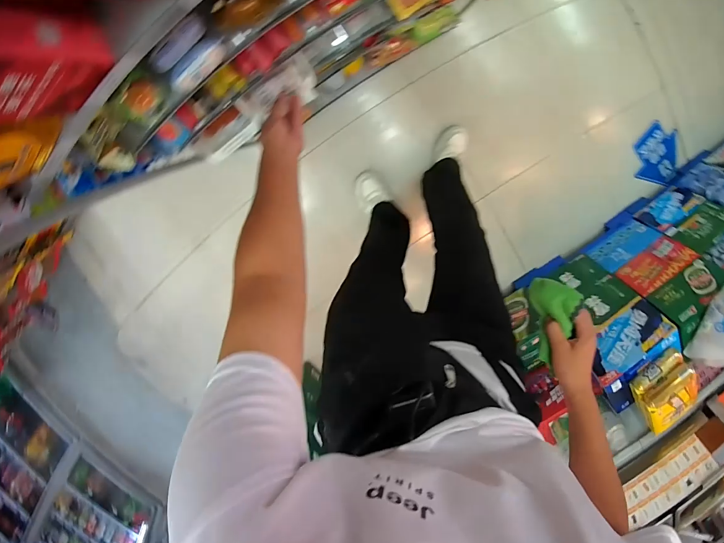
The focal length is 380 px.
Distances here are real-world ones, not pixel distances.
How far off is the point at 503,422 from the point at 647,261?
3.560ft

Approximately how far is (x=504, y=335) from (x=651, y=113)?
132.1 cm

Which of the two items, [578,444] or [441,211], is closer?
[578,444]

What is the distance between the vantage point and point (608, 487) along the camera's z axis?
36.3 centimetres

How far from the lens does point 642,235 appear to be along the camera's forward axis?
1149 mm

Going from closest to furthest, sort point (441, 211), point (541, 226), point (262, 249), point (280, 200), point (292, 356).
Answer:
point (292, 356)
point (262, 249)
point (280, 200)
point (441, 211)
point (541, 226)

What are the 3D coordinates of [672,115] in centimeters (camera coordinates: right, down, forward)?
(131.1, -69.1, 112.8)

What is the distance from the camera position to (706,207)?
3.188 ft

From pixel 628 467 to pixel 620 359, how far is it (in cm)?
35.1

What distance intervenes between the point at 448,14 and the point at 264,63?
78.6 cm

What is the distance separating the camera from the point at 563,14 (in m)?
0.997

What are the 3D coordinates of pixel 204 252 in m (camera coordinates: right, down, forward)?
(-0.639, -0.075, 1.449)

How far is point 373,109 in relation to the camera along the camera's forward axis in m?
1.243

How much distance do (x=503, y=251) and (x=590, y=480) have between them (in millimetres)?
1168

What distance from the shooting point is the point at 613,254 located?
3.874 ft

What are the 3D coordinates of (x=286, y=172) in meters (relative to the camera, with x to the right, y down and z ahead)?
(-0.103, -0.132, 0.495)

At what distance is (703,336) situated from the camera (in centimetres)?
70.6

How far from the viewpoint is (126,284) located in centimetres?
133.7

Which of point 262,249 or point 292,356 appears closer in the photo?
point 292,356

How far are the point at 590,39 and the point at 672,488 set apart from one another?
1526mm

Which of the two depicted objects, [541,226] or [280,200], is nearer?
[280,200]

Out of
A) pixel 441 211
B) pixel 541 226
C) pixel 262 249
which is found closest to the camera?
pixel 262 249

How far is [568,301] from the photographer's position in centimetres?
47.3
